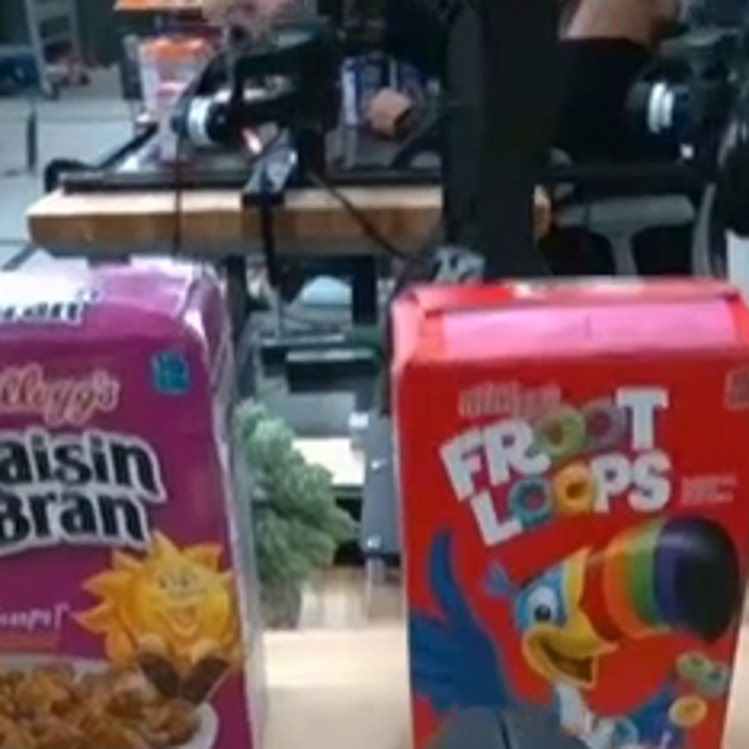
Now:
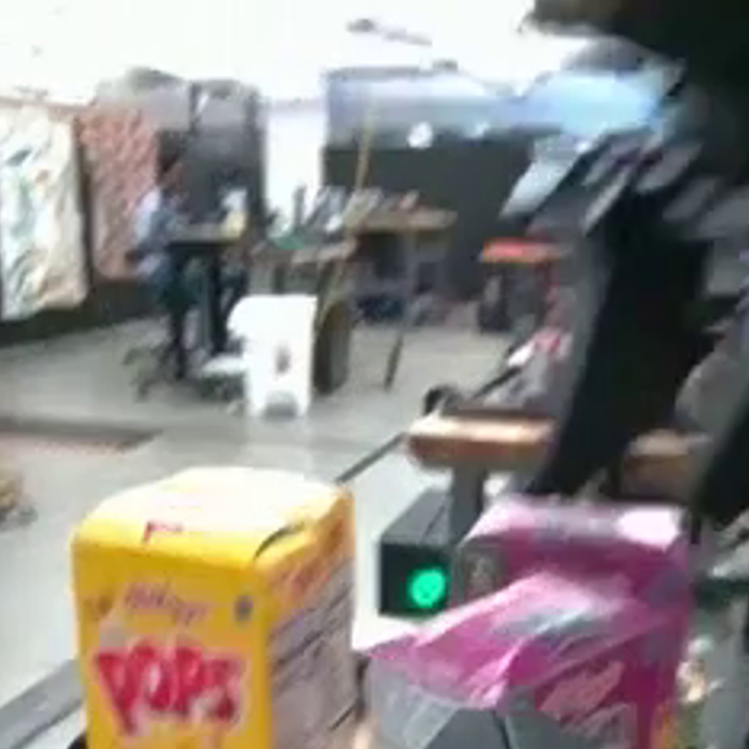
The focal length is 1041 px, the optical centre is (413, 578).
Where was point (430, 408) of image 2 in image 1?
[52, 185]
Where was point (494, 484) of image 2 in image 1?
[143, 268]
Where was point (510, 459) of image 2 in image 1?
[148, 236]
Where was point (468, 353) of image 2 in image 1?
[113, 122]
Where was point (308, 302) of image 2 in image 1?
out of view
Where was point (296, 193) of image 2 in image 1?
out of view
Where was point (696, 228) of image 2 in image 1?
out of view
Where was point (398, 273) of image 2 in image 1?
[20, 34]
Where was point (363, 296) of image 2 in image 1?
out of view
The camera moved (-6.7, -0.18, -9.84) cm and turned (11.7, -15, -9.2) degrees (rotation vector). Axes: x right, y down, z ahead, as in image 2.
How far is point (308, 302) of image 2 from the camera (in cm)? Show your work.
Same point in image 1: out of view, so can't triangulate
Depth ~ 545.1 cm
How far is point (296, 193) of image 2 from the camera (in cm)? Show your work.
Same point in image 1: out of view, so can't triangulate
Depth ~ 536.7 cm
